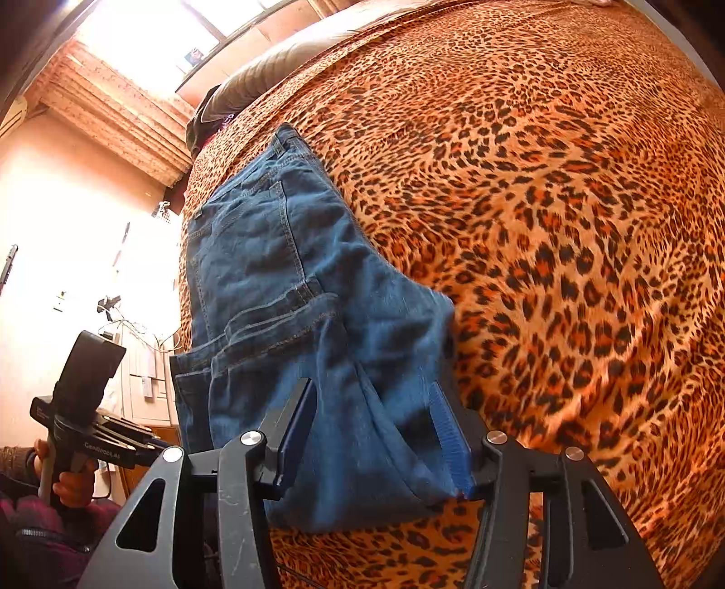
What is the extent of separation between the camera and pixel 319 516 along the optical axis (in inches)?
5.48

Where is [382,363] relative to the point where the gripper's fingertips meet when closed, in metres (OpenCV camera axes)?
(0.007, -0.006, 0.035)

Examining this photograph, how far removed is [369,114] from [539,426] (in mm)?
356

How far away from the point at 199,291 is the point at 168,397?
135.1cm

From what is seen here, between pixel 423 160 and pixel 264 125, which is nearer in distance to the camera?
pixel 423 160

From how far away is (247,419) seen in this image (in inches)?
7.11

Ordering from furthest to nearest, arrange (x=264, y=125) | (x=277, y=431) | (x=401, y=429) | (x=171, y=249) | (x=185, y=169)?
(x=185, y=169) → (x=171, y=249) → (x=264, y=125) → (x=401, y=429) → (x=277, y=431)

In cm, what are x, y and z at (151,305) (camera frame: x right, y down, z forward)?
(-135.6, -4.2, 133.8)

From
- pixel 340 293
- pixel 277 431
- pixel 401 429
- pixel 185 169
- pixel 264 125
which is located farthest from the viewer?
pixel 185 169

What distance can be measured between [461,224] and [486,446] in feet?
0.52

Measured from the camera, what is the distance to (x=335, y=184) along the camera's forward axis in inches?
9.97

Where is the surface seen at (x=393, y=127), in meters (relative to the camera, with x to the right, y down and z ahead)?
(0.026, -0.200, 0.253)

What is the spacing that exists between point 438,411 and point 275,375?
0.12 m

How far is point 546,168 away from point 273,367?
10.21 inches

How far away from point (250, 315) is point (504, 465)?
0.19 metres

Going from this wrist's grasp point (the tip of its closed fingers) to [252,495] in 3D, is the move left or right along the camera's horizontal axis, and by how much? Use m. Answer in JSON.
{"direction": "left", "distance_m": 0.030}

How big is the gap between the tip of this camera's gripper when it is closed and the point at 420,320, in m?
0.05

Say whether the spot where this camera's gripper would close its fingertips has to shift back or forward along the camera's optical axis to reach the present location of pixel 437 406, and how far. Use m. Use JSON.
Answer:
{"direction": "back", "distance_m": 0.027}

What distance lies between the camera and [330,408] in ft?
0.51

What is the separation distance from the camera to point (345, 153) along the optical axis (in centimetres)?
26.5

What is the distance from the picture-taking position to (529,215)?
0.550ft

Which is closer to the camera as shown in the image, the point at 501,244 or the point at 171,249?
the point at 501,244

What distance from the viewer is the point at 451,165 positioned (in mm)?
206

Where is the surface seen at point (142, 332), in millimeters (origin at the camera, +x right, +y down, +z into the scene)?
(-1309, 117, 1204)

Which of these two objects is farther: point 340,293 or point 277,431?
point 340,293

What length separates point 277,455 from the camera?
0.236ft

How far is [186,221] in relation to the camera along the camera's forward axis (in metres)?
0.40
